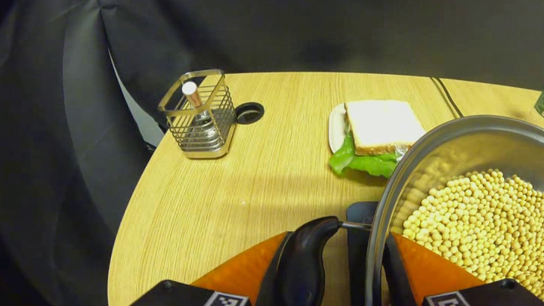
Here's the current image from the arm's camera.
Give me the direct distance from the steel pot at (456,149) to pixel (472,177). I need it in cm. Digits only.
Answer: 4.5
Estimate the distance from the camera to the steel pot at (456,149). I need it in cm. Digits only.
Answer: 14.3
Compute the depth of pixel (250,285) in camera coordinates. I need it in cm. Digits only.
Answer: 9.1
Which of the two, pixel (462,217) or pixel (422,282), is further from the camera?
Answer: pixel (462,217)
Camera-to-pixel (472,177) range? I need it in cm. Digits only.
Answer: 15.4
